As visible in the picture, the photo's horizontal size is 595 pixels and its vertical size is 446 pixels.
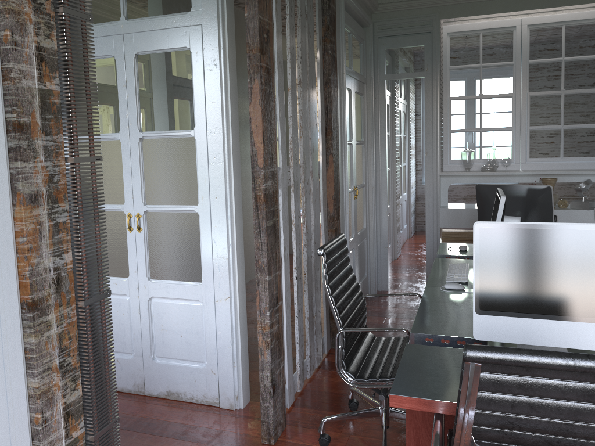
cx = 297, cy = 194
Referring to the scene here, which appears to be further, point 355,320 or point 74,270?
point 355,320

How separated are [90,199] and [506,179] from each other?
4.40m

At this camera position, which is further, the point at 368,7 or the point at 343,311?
the point at 368,7

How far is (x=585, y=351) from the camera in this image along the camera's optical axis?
186cm

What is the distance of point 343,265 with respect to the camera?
2700 millimetres

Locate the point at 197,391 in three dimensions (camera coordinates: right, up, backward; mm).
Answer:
(-593, -1170, -3046)

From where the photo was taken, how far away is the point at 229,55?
9.23 feet

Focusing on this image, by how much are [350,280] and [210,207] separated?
0.88 m

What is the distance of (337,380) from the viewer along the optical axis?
3.30m

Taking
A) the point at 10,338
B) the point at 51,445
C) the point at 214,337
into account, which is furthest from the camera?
the point at 214,337

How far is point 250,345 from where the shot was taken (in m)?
3.94

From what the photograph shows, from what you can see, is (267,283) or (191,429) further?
(191,429)

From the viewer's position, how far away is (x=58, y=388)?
1374 mm

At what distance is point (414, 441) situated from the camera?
1.97 metres

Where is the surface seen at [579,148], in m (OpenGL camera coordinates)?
(2.69, 0.44, -4.91)

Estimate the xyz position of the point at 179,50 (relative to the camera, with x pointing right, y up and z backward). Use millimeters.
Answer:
(-662, 804, -2882)

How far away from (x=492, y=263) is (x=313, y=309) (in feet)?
5.86

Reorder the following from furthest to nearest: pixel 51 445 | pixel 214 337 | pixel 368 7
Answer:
pixel 368 7
pixel 214 337
pixel 51 445

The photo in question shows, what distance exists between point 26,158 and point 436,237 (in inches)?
170

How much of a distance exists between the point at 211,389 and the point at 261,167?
142 cm

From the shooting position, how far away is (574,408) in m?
1.19

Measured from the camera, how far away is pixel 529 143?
5.03 m

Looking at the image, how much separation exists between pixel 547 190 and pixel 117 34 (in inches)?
107
